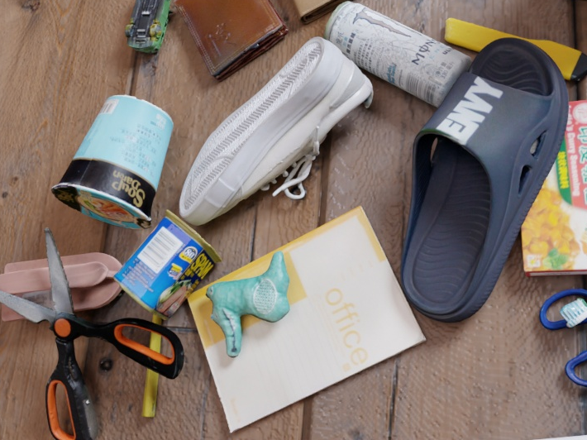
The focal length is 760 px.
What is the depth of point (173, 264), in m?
0.715
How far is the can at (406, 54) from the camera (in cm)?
76.5
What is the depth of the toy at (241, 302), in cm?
73.8
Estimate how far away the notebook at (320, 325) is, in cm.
73.6
